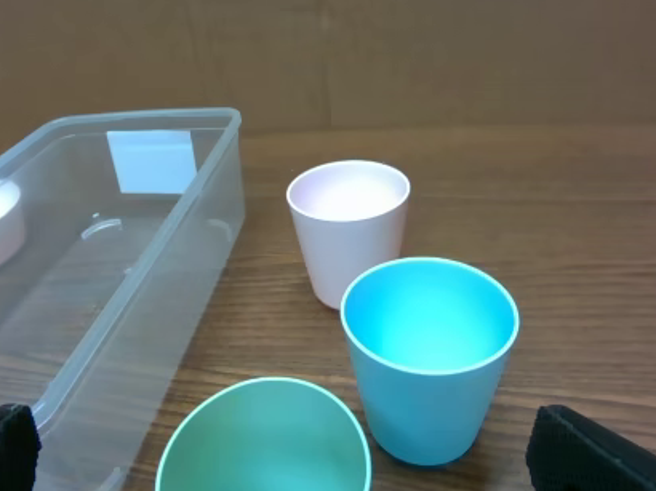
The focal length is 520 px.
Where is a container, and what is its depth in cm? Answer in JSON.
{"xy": [53, 335], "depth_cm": 37.9}
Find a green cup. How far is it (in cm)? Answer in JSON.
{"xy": [264, 474], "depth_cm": 23.1}
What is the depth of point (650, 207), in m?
0.412
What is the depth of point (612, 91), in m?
0.532
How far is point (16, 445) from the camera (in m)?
0.089
